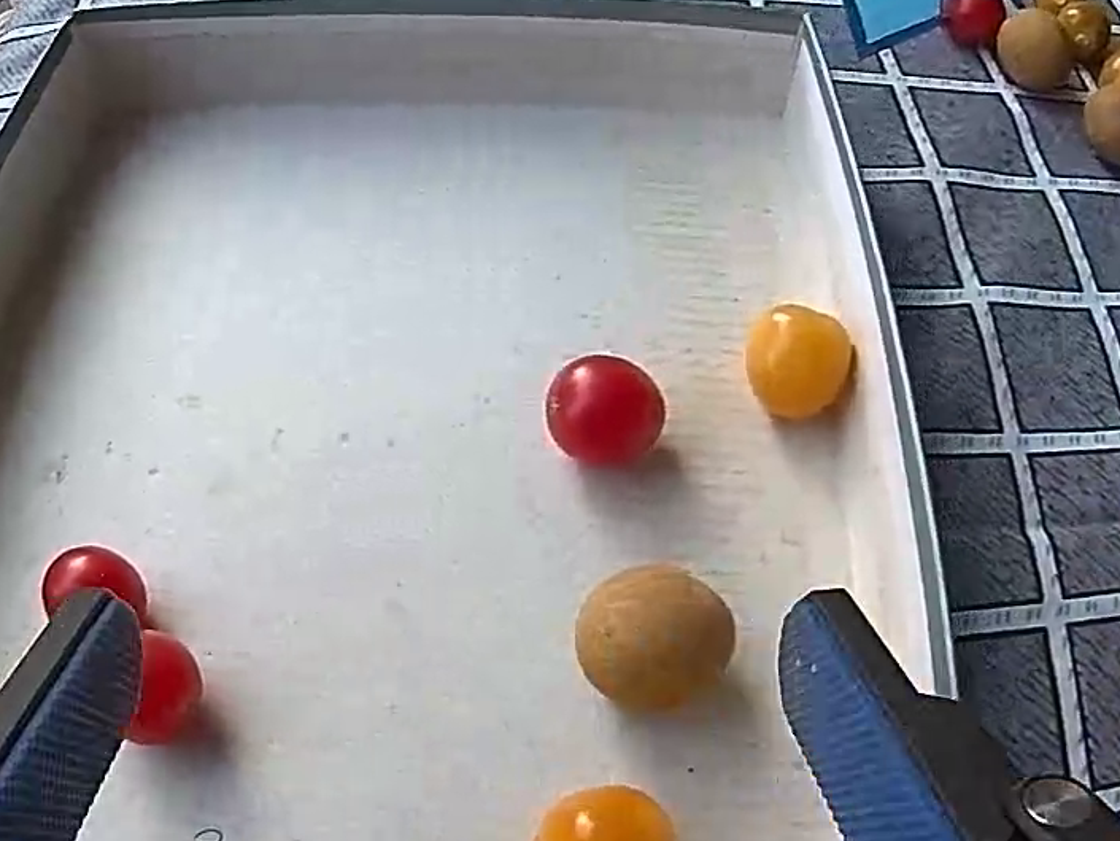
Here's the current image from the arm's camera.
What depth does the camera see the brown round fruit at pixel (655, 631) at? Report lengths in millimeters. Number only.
157
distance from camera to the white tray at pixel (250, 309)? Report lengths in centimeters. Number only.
23
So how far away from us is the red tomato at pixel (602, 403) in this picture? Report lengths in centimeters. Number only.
19
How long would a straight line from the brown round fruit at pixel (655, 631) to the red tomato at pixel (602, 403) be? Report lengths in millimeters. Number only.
50
